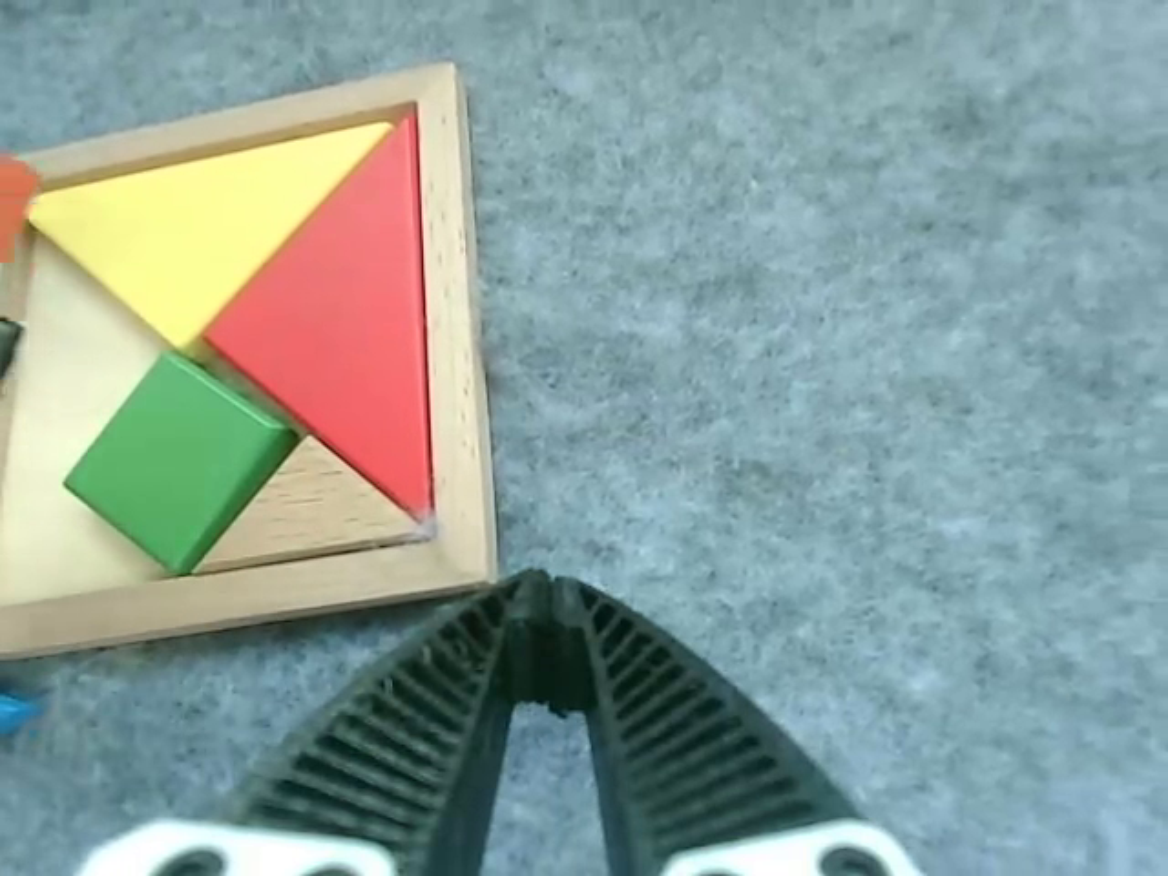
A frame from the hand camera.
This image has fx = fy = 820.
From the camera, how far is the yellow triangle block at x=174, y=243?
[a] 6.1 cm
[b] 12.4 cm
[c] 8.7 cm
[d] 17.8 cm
d
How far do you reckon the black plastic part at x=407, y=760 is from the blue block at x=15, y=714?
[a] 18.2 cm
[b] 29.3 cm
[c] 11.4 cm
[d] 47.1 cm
c
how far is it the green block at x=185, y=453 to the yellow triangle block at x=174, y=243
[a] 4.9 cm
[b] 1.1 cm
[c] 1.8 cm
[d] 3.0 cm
a
